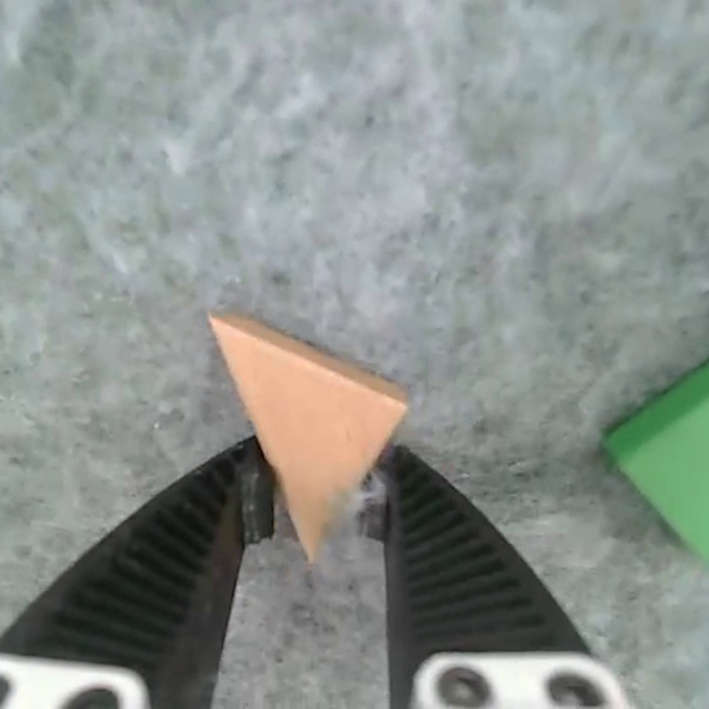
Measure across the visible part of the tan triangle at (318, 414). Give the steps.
True span ≈ 2.5 cm
Edge pixels: (259, 439), (394, 383)
Span in the image = √((394 - 259)² + (439 - 383)²) = 146 px
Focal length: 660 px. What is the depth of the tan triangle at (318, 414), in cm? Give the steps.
Distance = focal length · true span / span in the image = 660 · 2.5 / 146 = 11.3 cm
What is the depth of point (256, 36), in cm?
9.1
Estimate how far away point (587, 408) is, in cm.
11.8
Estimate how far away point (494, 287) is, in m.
0.108
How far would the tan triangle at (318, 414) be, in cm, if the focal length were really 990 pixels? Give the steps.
Distance = focal length · true span / span in the image = 990 · 2.5 / 146 = 17.0 cm
